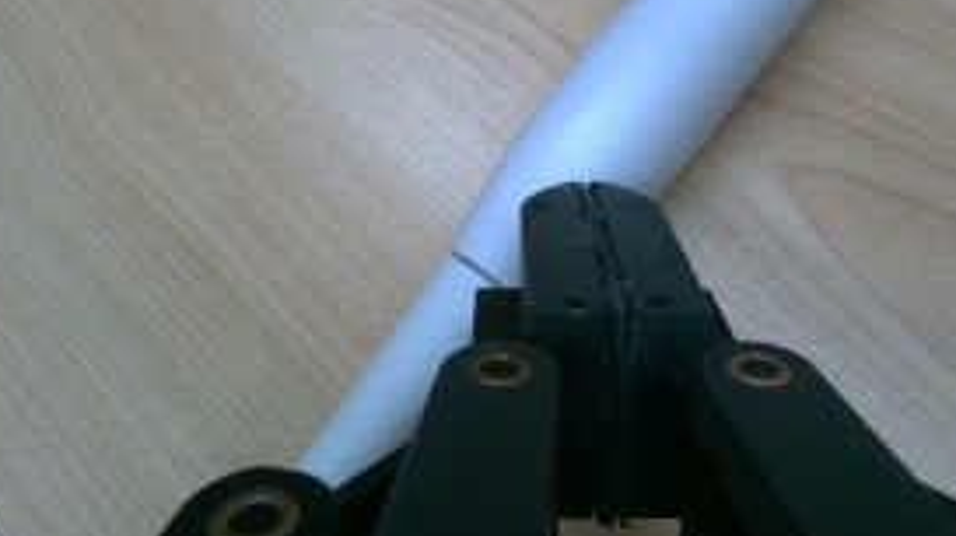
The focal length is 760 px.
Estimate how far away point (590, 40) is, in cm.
14.4
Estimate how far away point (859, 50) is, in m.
0.14
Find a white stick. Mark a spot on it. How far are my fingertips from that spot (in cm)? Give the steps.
Where the fingertips would meet: pixel (580, 240), depth ~ 11.2 cm
White stick: pixel (726, 1), depth ~ 12.6 cm
Forward = object depth - fingertip depth = 12.6 - 11.2 = 1.4 cm
Right of the fingertips ~ 2.5 cm
Down from the fingertips ~ -3.9 cm
Straight-line distance = sqrt(forward**2 + right**2 + down**2) = sqrt(1.4**2 + 2.5**2 + (-3.9)**2) = 4.8 cm
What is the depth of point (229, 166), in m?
0.14
